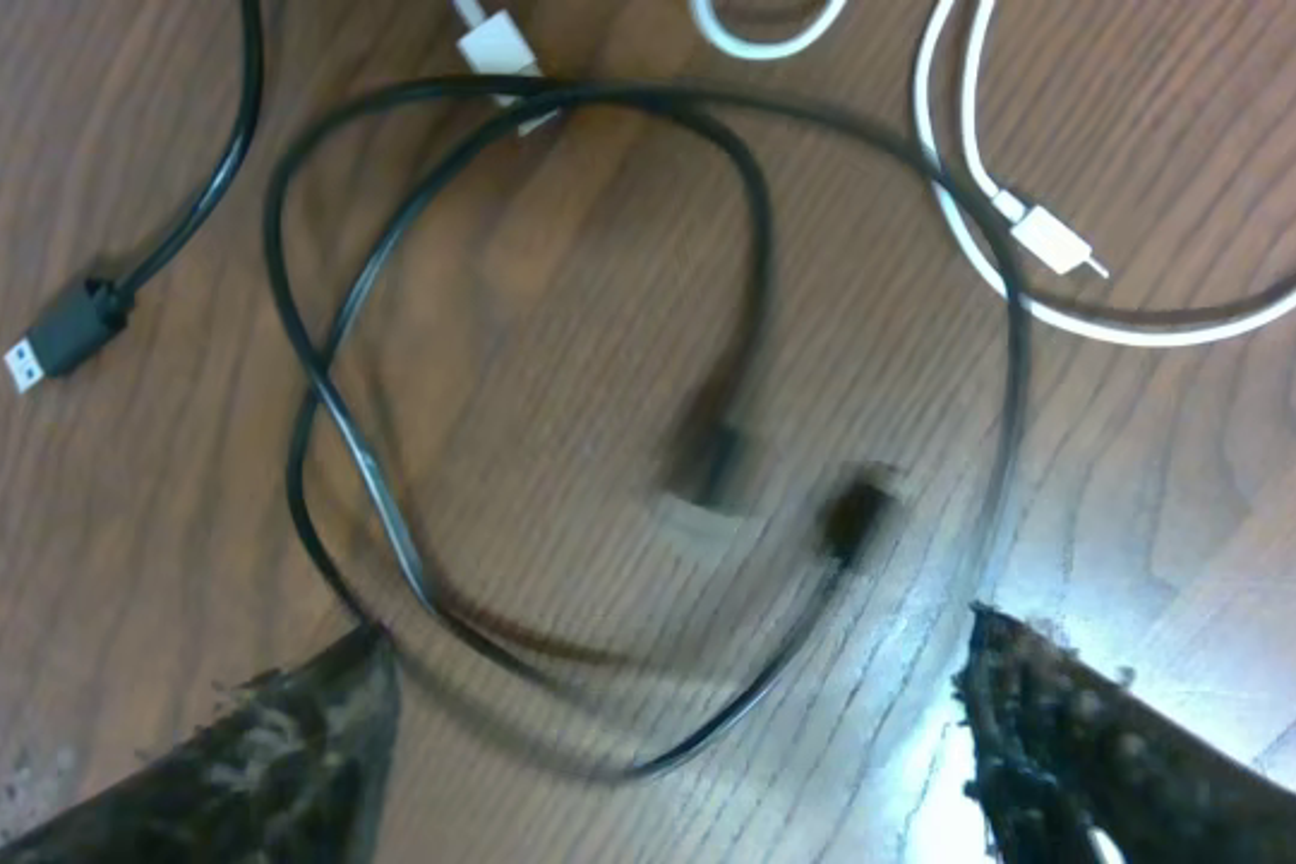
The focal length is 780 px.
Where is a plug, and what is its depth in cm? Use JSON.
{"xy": [82, 320], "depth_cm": 21.1}
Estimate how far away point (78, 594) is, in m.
0.228
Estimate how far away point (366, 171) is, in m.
0.204
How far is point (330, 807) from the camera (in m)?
0.082
